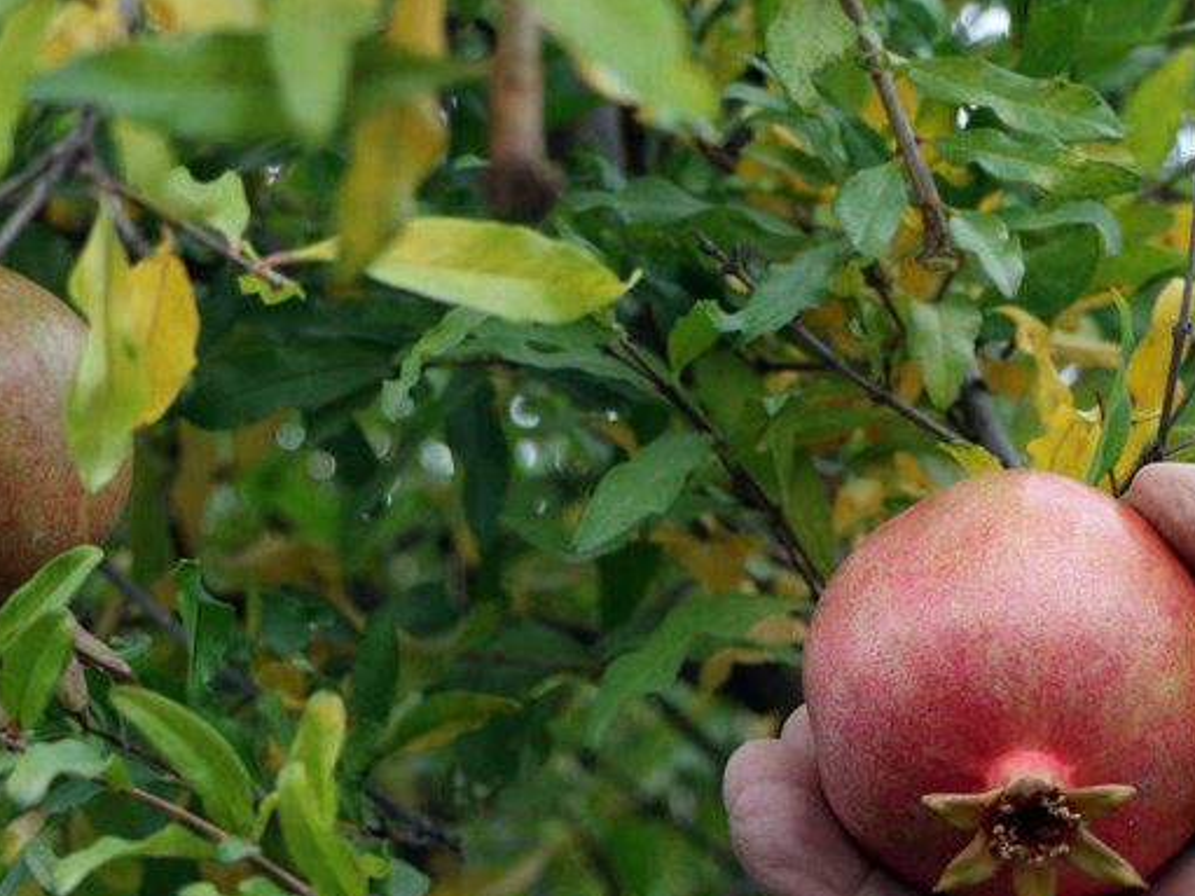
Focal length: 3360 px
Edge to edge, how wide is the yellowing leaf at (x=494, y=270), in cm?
It measures about 1.5 centimeters.
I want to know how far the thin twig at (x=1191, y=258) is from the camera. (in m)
Depth: 0.669 meters.
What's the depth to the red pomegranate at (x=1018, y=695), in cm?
63.9 centimeters or so.
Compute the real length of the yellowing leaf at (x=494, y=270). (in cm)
5.3 centimeters.
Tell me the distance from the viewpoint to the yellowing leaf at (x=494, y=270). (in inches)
Somewhere near 22.5 inches.
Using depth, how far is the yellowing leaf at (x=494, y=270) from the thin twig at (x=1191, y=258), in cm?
Somewhere around 16.2 centimeters.
